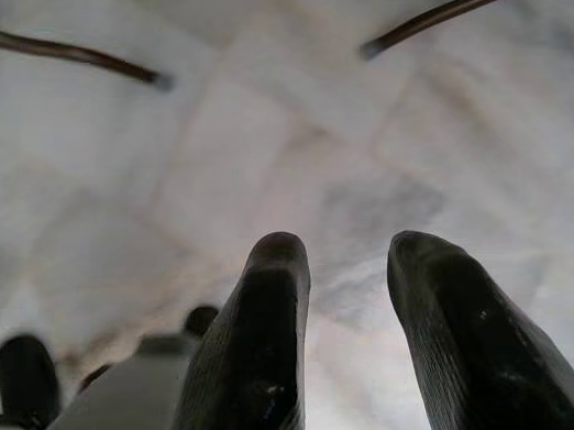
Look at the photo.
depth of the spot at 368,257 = 67.0 cm.
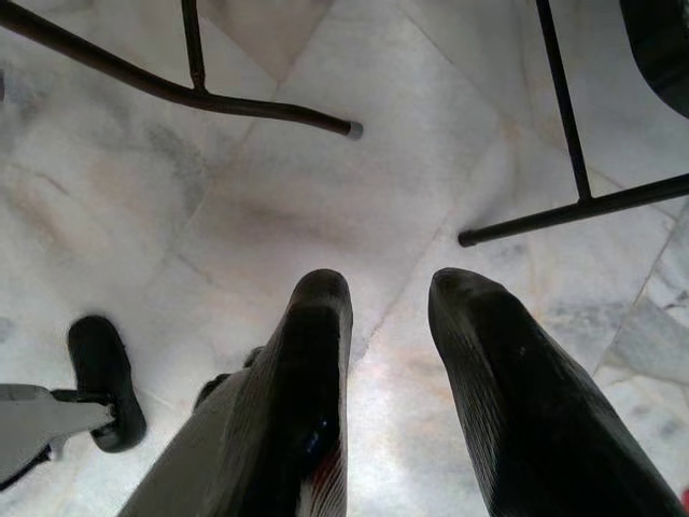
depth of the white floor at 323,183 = 66.5 cm.
